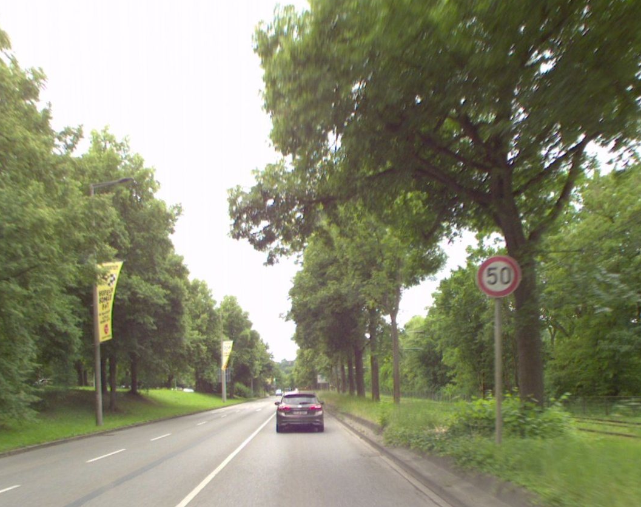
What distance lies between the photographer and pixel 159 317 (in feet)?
114

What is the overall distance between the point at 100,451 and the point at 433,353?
222 feet

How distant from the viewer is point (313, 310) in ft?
113

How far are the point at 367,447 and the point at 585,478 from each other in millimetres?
9931

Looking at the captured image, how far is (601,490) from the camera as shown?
504 centimetres

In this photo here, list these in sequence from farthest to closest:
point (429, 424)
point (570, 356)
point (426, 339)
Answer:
point (426, 339)
point (570, 356)
point (429, 424)

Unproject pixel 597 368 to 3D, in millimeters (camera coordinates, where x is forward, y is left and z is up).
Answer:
(38297, -17813, -7387)

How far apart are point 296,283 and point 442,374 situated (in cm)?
4822

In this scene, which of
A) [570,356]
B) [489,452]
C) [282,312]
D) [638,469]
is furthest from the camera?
[282,312]

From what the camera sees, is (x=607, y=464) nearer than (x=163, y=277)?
Yes

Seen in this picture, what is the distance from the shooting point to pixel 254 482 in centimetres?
915

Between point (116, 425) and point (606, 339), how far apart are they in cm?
2510

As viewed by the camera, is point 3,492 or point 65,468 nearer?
point 3,492

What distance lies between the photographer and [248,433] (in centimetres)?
2023

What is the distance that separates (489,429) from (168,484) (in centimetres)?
639

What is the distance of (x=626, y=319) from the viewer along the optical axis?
30.5 m

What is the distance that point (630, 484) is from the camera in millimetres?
4953

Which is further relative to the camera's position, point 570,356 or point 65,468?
point 570,356

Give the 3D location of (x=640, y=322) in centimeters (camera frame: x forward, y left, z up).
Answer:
(3089, -1621, -358)

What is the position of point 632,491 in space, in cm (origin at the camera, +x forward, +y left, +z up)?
(459, -252, -188)

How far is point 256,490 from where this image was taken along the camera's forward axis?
8375 mm

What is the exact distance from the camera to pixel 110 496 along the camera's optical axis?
7.83 meters

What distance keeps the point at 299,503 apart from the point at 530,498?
9.67ft
